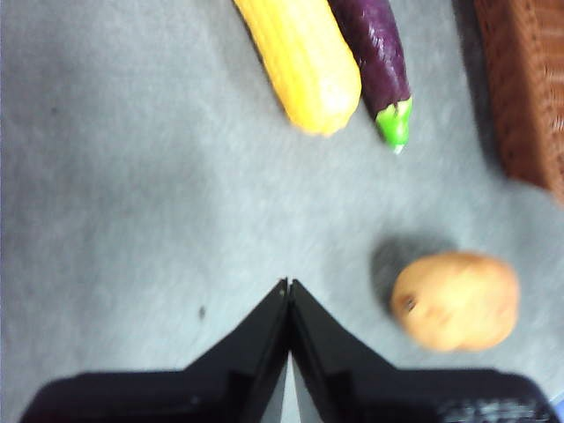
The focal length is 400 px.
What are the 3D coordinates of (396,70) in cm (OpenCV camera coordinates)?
(6.6, -8.7, 24.8)

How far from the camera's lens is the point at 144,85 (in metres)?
0.20

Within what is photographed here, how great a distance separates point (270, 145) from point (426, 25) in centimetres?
18.2

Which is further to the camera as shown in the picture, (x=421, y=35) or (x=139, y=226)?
(x=421, y=35)

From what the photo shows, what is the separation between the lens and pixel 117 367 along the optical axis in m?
0.17

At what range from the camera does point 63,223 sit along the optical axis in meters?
0.17

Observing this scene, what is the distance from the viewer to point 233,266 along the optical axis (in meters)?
0.21

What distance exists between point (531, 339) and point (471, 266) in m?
0.17

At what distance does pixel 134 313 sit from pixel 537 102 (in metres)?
0.30

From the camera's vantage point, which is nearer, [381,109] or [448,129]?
[381,109]

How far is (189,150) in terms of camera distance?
0.20 meters

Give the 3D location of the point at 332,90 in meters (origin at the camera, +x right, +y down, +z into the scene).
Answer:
(0.023, -0.064, 0.211)

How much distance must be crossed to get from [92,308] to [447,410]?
0.523 ft

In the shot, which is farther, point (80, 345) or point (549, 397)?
point (549, 397)

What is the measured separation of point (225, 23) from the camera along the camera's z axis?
22.4cm

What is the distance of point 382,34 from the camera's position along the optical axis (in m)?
0.24

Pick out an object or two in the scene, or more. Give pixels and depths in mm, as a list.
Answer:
- basket (524, 88): 307 mm
- potato (456, 300): 218 mm
- eggplant (374, 53): 243 mm
- corn (300, 62): 208 mm

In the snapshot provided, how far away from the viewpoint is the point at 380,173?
0.27m
